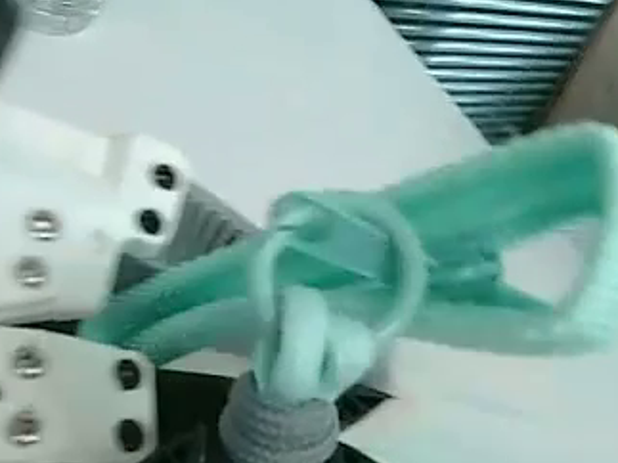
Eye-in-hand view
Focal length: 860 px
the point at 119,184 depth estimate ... 16 centimetres
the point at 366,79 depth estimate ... 58 centimetres
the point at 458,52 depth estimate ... 108 centimetres
